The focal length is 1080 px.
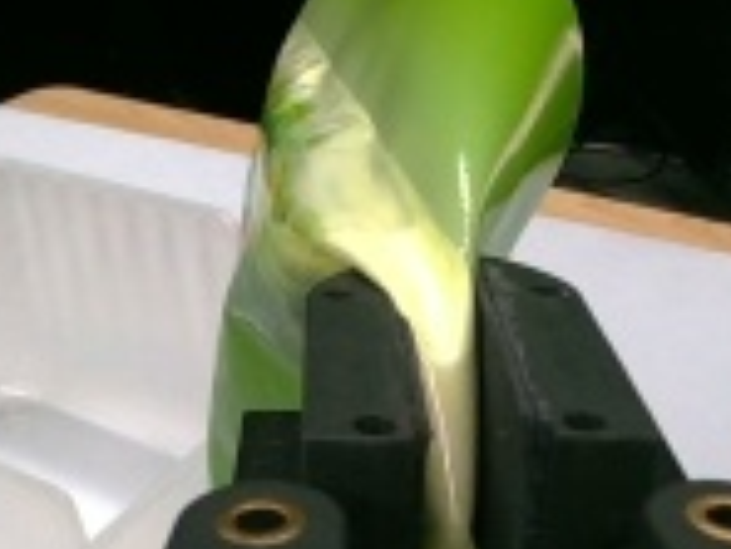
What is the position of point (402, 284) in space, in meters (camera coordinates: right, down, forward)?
(0.004, 0.001, 0.105)

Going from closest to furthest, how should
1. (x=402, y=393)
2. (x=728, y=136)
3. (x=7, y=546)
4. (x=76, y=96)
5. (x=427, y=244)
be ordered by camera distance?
(x=402, y=393), (x=427, y=244), (x=7, y=546), (x=76, y=96), (x=728, y=136)

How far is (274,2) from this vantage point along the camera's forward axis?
5.038 ft

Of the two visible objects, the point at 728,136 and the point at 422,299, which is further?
the point at 728,136

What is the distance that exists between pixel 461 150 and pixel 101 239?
0.248m

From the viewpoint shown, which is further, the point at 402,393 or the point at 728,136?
the point at 728,136

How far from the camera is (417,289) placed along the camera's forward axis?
10.4 centimetres

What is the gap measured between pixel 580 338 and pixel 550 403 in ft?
0.041

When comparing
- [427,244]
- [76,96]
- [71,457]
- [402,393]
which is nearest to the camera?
[402,393]

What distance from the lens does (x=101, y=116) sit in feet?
2.148

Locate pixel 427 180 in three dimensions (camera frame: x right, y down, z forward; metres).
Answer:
(0.006, -0.010, 0.113)

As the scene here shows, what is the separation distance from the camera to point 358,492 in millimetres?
79

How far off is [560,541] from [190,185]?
1.558 ft

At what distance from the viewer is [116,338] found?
356 millimetres

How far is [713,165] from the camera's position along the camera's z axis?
1762mm

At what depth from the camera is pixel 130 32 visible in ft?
4.856

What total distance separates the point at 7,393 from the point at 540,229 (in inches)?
9.38

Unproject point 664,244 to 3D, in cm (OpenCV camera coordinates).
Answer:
(12.8, -1.2, 46.3)

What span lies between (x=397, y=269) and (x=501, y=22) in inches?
1.37

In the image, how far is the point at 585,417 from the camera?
7.9cm

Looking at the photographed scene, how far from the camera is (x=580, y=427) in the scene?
0.080 metres

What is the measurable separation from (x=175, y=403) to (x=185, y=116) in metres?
0.333

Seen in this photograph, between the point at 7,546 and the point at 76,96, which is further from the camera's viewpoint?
the point at 76,96
